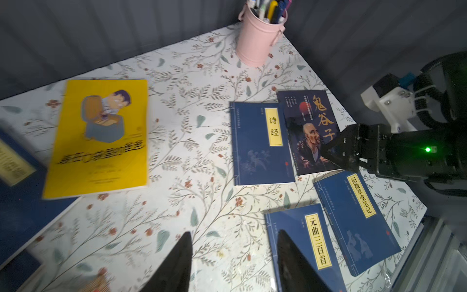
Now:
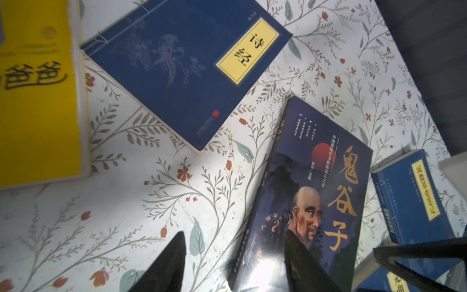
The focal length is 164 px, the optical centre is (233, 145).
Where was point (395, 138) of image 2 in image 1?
hidden
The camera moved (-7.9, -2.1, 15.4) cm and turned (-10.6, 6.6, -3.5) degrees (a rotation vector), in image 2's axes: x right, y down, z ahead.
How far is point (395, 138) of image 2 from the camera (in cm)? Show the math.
In image 1: hidden, so can't triangulate
Depth ≈ 29.0 cm
